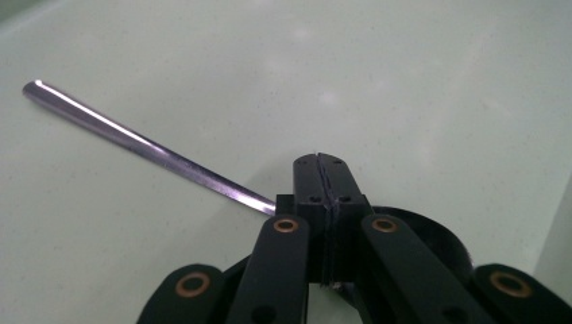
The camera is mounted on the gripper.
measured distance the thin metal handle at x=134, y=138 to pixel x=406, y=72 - 13.1 cm
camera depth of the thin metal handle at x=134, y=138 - 12.4 cm
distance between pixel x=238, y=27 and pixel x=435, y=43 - 10.5 cm
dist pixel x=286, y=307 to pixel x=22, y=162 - 12.9 cm
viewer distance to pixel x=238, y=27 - 15.4 cm
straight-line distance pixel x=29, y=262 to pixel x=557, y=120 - 22.7 cm
